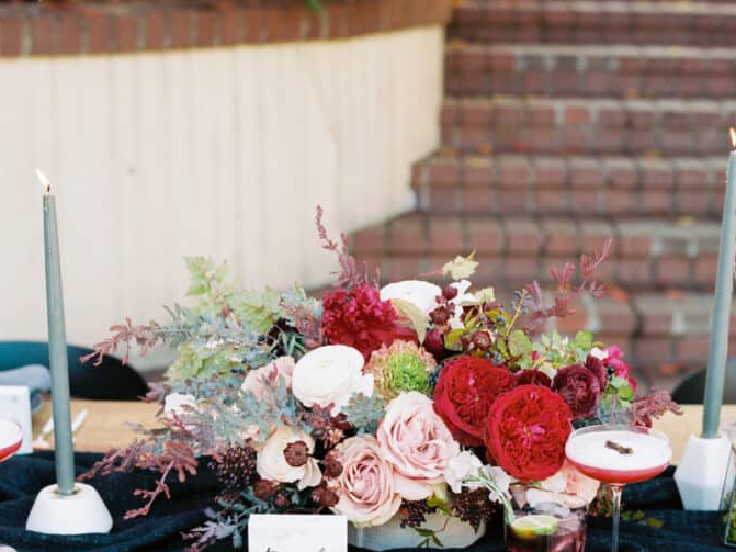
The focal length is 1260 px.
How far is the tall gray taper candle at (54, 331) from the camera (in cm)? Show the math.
Edge pixels: (48, 177), (66, 494)
Physical span ≈ 37.6 cm
Span in pixels = √((66 - 48)² + (494 - 177)²) = 318 px
Distance from the camera = focal length · physical span / span in pixels = 1260 · 37.6 / 318 = 149.0 cm
